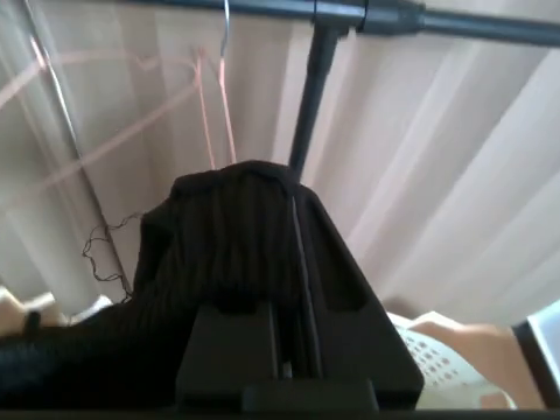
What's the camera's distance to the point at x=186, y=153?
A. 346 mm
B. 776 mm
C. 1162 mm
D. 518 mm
B
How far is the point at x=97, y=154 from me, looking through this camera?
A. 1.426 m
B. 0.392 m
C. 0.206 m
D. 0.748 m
D
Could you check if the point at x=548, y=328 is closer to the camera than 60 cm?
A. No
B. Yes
A
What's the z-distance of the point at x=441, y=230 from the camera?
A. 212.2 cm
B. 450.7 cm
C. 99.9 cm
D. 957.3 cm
C
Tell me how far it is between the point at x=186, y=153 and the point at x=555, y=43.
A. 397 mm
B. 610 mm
B
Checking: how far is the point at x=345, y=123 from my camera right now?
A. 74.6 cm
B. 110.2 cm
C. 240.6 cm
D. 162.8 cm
A
